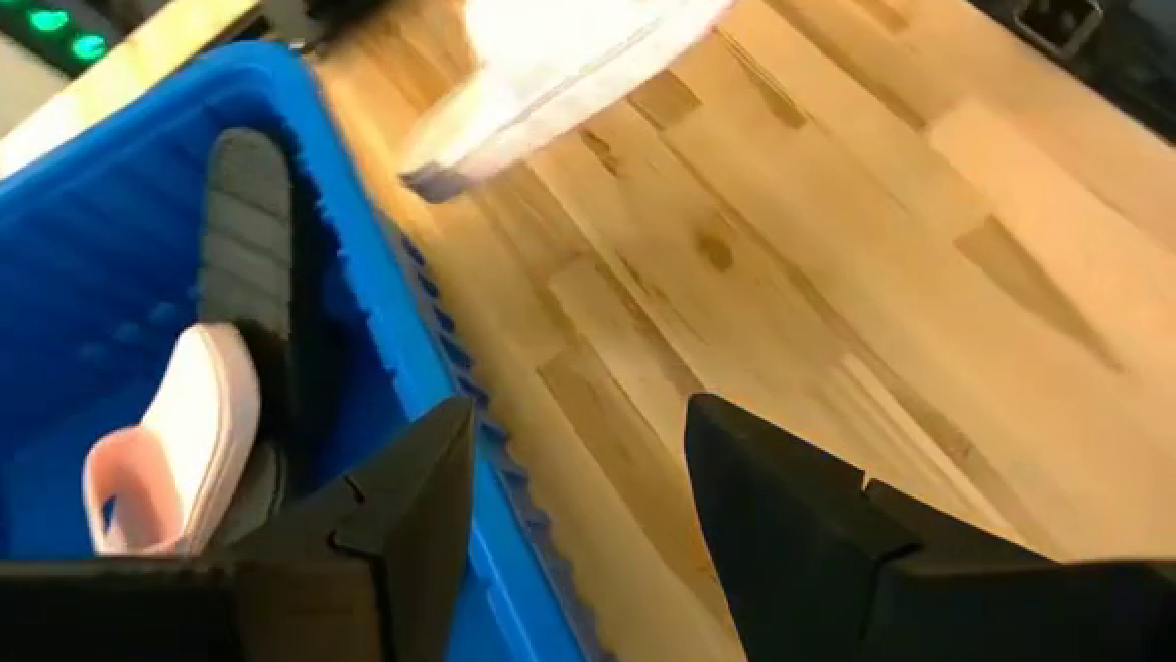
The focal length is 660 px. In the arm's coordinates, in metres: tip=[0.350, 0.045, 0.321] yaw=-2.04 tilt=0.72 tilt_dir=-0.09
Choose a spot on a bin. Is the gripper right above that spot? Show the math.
Bin: at (39, 285)
Spot straight below the gripper: (718, 499)
Error right in the image ≈ -0.396 m
Error up in the image ≈ 0.129 m
Image right, in the arm's axes = (cos(yaw), sin(yaw)) = (cos(-2.04), sin(-2.04)) = (-0.452, -0.892)
Image up, in the arm's axes = (-sin(yaw), cos(yaw)) = (0.892, -0.452)
Move = error right · image right + error up · image up = -0.396 · (-0.452, -0.892) + 0.129 · (0.892, -0.452) = (0.294, 0.295) m
Target = tip + move = (0.350, 0.045) + (0.294, 0.295) = (0.644, 0.340) m
Distance to move = √(0.294² + 0.295²) = 0.416 m
Lined up (within 0.02 m)? 0.416 ≥ 0.02, so no
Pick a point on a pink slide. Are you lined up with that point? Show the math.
Pink slide: at (164, 463)
Spot straight below the gripper: (718, 499)
Error right in the image ≈ -0.332 m
Error up in the image ≈ 0.021 m
Image right, in the arm's axes = (cos(yaw), sin(yaw)) = (cos(-2.04), sin(-2.04)) = (-0.452, -0.892)
Image up, in the arm's axes = (-sin(yaw), cos(yaw)) = (0.892, -0.452)
Move = error right · image right + error up · image up = -0.332 · (-0.452, -0.892) + 0.021 · (0.892, -0.452) = (0.169, 0.287) m
Target = tip + move = (0.350, 0.045) + (0.169, 0.287) = (0.519, 0.332) m
Distance to move = √(0.169² + 0.287²) = 0.333 m
Lined up (within 0.02 m)? 0.333 ≥ 0.02, so no
